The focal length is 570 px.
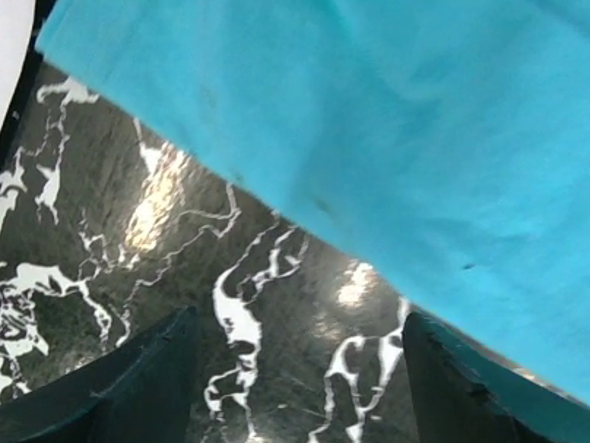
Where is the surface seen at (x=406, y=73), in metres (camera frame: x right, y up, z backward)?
(0.036, 0.047, -0.186)

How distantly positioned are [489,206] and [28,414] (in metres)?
0.160

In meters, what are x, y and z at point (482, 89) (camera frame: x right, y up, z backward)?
(0.061, 0.042, -0.185)

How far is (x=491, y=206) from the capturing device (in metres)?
0.196

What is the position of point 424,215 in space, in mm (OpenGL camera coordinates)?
(45, 2, -200)

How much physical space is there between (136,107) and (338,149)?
0.069 metres

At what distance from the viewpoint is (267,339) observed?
227 millimetres

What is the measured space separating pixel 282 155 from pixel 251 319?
2.69 inches

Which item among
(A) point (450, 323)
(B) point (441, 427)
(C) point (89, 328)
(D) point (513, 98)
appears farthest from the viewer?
(C) point (89, 328)

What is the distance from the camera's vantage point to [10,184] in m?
0.218

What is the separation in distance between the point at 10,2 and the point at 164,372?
136 millimetres

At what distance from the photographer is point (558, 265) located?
0.200m

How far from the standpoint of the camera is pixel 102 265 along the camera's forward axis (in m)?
0.224

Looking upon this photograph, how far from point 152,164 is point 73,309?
0.073m

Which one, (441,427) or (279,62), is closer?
(441,427)

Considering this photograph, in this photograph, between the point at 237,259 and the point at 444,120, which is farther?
the point at 237,259

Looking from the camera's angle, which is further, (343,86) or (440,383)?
(343,86)

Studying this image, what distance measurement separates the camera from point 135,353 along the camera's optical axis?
11.1 centimetres

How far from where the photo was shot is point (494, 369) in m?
0.103

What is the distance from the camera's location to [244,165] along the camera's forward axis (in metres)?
0.195

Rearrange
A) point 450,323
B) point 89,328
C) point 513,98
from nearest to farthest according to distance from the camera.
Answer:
point 513,98, point 450,323, point 89,328

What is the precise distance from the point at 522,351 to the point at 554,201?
6.0 centimetres

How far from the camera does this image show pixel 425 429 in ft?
0.421
